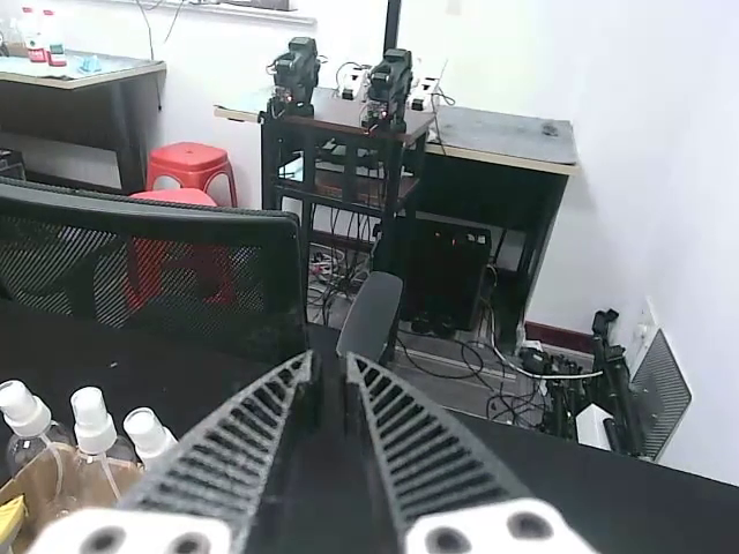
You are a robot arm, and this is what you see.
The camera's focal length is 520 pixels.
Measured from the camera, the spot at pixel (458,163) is 1.51 m away.
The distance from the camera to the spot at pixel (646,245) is 1.52 m.
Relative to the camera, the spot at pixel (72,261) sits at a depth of 0.50 m.
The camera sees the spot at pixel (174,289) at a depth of 0.51 m.
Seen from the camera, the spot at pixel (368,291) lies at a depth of 0.81 m.
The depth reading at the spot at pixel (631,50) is 1.33 m.
